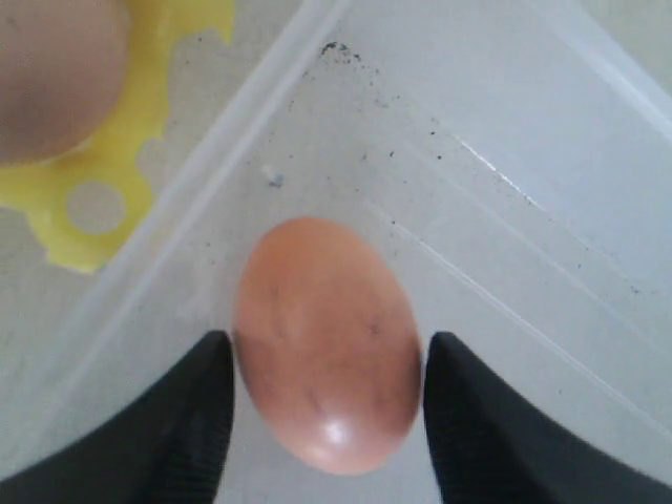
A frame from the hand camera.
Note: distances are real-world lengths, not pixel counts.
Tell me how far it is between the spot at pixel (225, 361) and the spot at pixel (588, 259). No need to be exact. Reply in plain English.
Somewhere around 0.14 meters.
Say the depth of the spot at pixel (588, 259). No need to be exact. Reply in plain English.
Around 0.19 meters.
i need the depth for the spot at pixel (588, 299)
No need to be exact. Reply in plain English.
Around 0.19 meters.
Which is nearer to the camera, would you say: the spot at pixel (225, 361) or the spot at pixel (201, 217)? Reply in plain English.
The spot at pixel (225, 361) is in front.
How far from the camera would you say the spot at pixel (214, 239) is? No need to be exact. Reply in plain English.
Around 0.14 meters.
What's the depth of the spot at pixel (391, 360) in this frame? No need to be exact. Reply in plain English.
It's about 0.11 meters away.
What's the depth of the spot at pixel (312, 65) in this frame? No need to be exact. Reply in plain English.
Its depth is about 0.15 meters.
